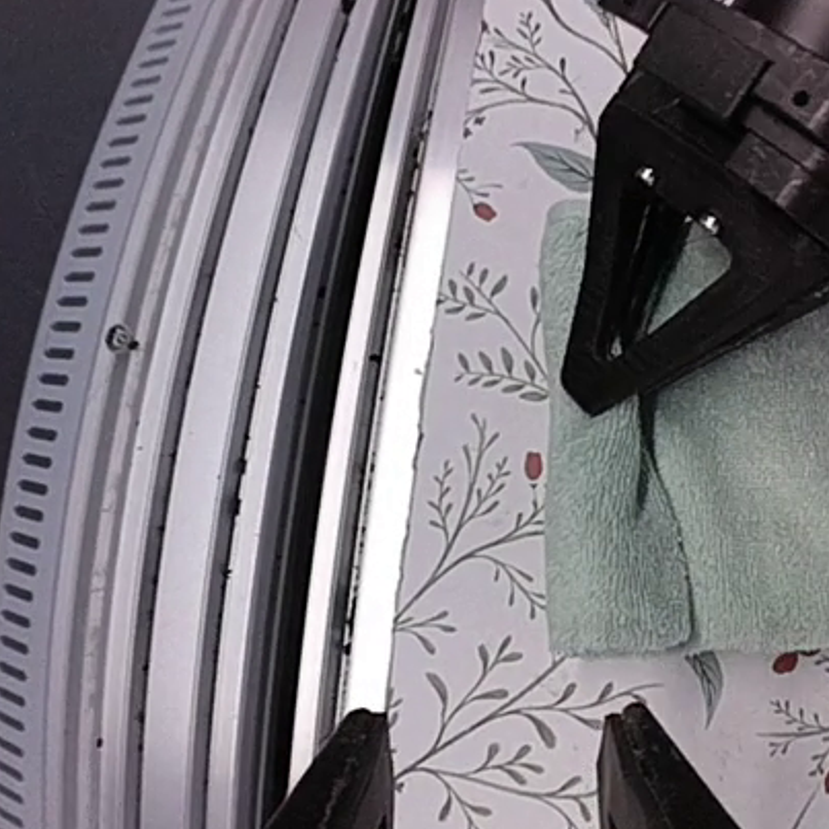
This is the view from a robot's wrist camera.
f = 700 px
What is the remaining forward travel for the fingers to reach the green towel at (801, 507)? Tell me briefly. About 9.0 cm along the axis.
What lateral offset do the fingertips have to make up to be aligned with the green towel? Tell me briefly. For the green towel: 9.0 cm right.
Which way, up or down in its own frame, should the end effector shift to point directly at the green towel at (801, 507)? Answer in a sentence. Go down.
